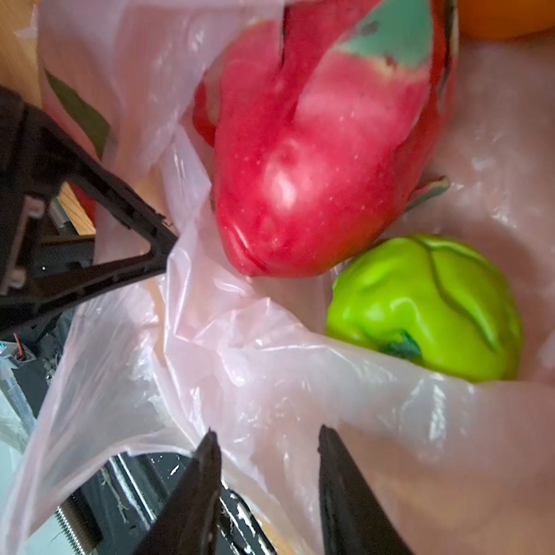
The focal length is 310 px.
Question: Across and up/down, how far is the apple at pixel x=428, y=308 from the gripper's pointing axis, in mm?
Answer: 47 millimetres to the right, 38 millimetres up

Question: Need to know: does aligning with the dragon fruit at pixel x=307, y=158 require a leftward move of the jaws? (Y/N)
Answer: N

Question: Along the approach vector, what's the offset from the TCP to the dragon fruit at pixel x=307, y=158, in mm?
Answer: around 27 millimetres

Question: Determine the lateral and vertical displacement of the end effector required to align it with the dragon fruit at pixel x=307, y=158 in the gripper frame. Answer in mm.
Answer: 12 millimetres to the right, 74 millimetres up

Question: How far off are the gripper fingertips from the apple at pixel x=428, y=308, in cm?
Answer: around 6.1 centimetres

